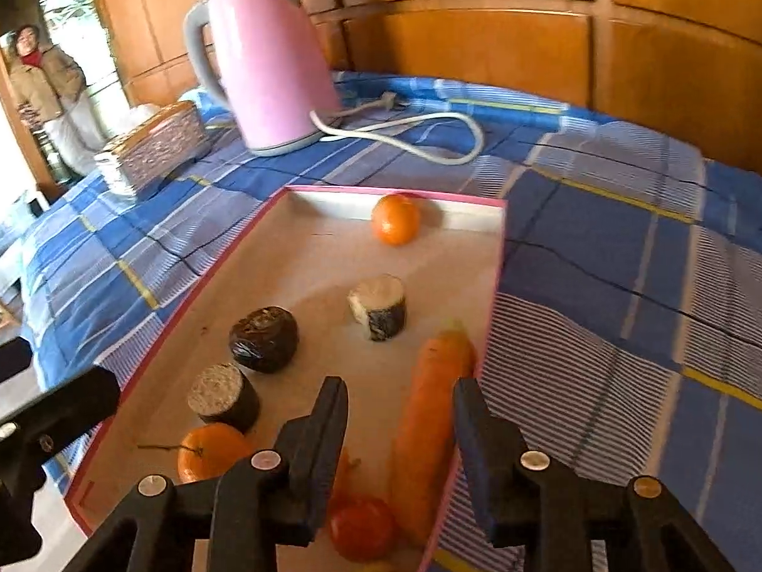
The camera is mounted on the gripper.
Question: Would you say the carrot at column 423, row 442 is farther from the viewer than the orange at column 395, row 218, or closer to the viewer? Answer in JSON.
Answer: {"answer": "closer"}

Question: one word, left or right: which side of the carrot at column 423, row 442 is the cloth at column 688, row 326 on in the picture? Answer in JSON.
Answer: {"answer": "right"}

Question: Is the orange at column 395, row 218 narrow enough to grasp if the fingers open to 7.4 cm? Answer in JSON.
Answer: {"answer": true}

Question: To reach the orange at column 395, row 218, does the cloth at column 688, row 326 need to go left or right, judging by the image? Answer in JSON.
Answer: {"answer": "left"}

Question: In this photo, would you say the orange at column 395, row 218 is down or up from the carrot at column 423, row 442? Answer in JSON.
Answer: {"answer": "up"}

